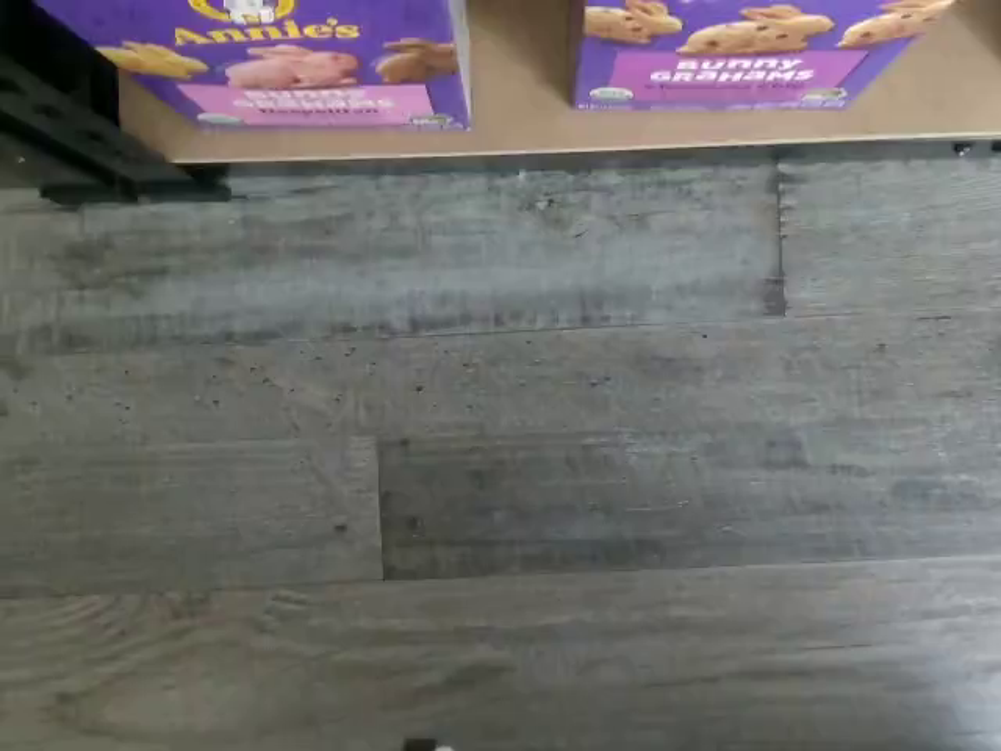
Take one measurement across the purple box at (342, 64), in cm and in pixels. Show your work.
Real span ≈ 13.7 cm
Edges: (118, 64), (466, 64)
Span in the image = 466 - 118 = 348 px
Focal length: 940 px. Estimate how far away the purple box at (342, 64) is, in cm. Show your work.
Distance from the camera = focal length * real span / span in the image = 940 * 13.7 / 348 = 37.0 cm
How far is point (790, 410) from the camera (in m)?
0.544
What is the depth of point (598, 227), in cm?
55.0
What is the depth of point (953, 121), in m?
0.479
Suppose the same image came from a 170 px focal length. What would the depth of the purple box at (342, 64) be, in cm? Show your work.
Distance from the camera = focal length * real span / span in the image = 170 * 13.7 / 348 = 6.7 cm
